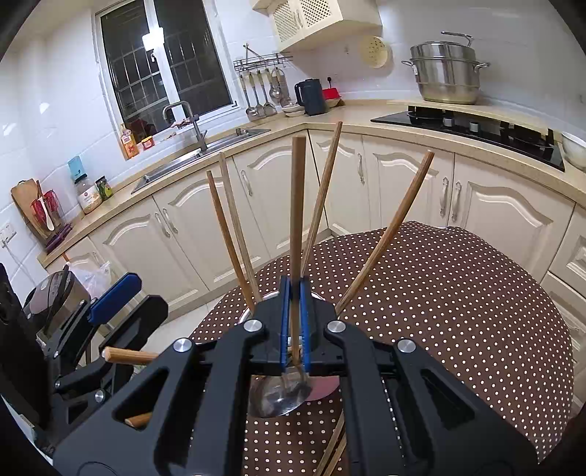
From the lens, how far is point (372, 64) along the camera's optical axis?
106.5 cm

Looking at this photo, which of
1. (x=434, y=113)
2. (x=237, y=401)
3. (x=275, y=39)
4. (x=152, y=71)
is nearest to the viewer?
(x=237, y=401)

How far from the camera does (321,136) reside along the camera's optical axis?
1.045m

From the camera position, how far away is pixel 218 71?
1285 millimetres

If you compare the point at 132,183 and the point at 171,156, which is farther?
the point at 171,156

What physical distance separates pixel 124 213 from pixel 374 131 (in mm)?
1116

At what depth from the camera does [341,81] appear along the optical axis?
4.619ft

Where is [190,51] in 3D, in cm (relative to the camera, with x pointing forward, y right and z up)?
(111.6, -73.3, 124.5)

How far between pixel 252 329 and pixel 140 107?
172.4 cm

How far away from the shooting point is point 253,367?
63 mm

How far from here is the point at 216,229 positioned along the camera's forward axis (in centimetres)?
109.3

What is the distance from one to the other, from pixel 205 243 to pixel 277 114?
1.070 meters

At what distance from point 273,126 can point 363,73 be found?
719 mm

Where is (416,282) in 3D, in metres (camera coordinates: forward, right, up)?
(0.275, 0.172, -0.079)

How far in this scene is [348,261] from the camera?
345 mm

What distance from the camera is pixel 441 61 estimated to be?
49.4cm
